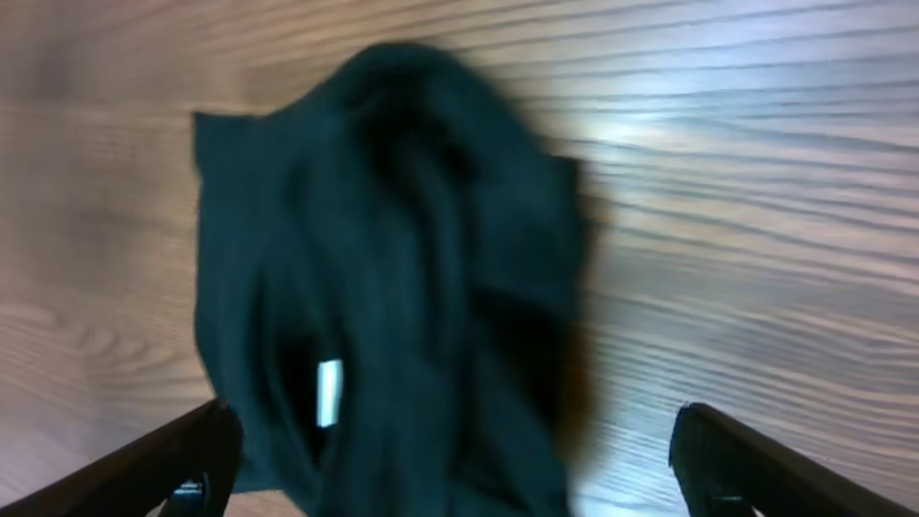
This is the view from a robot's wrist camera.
[request] How much further along its pointing direction must the tool tip go to reach the level of the black fabric at (391, 239)?
[reply] 4.3 in.
[request] Would lining up on the black fabric at (391, 239) mean heading right?
[reply] No.
